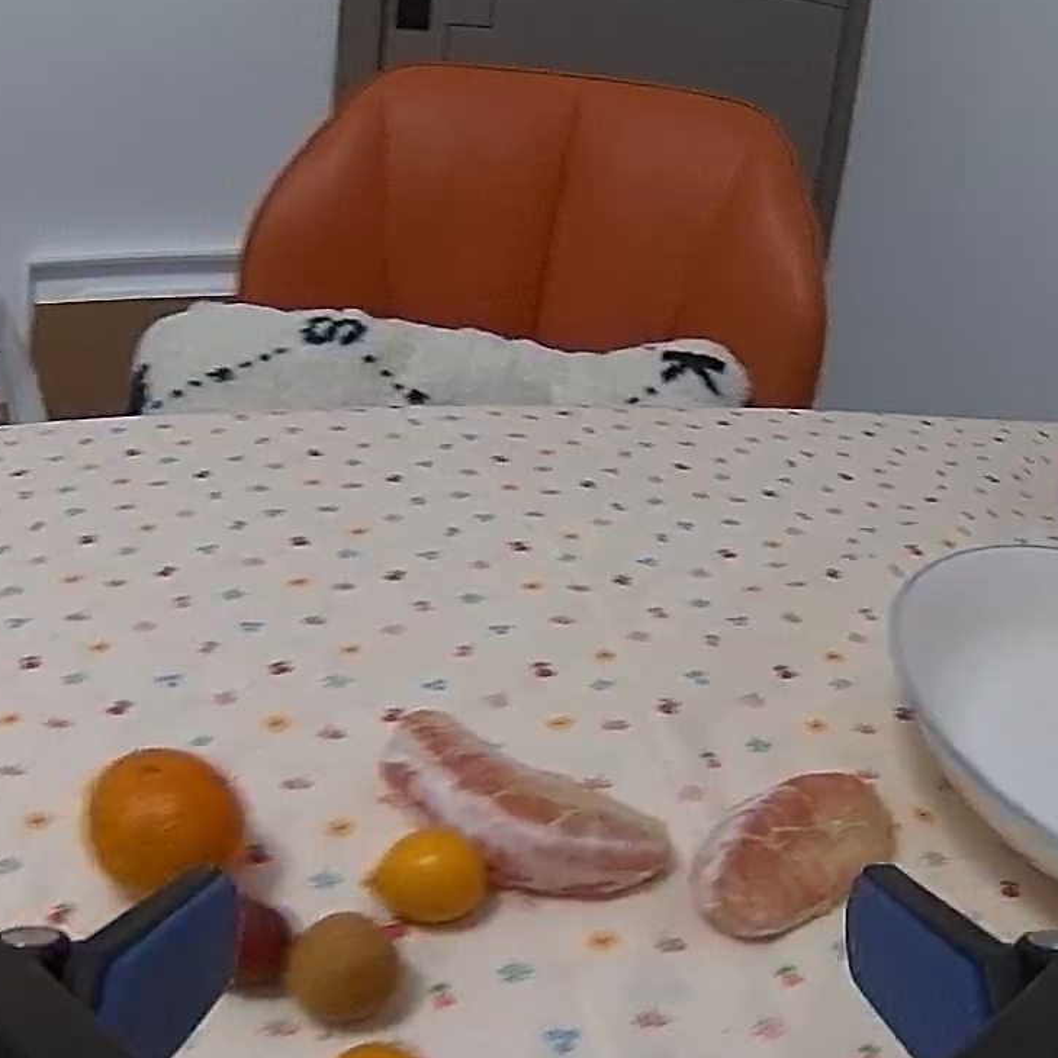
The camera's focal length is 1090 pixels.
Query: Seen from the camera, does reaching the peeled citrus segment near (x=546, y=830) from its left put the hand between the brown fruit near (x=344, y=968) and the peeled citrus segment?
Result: yes
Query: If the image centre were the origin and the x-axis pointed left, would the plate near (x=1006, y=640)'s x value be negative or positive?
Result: negative
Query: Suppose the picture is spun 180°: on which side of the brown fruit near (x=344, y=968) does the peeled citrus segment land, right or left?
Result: left
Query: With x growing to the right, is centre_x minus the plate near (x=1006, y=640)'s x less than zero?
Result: yes
